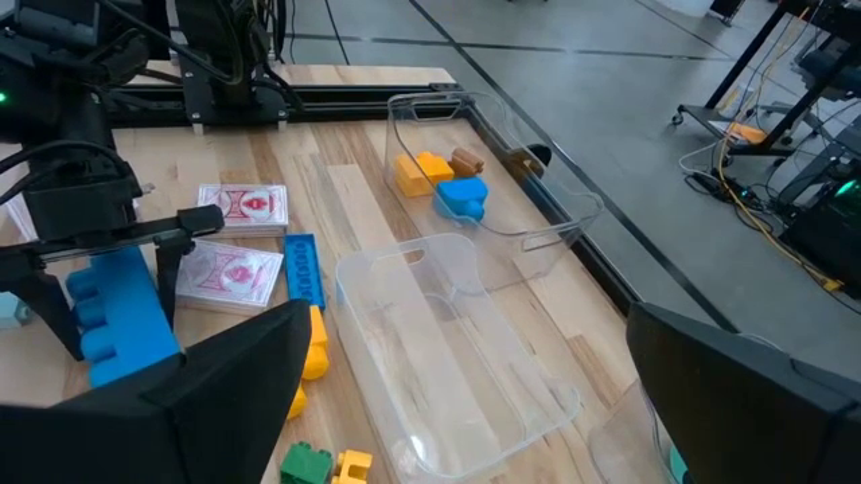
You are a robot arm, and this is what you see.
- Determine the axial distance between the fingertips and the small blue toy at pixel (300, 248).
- 333 mm
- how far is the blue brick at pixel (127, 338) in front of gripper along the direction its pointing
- 193 mm
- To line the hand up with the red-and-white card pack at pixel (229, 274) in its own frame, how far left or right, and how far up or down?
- 200 mm left; 116 mm down
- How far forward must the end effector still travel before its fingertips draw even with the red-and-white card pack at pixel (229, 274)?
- 279 mm
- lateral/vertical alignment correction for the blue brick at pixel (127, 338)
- 245 mm left; 131 mm down
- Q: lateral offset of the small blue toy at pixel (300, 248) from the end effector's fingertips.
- 147 mm left
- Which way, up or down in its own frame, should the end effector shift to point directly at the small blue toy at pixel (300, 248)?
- down
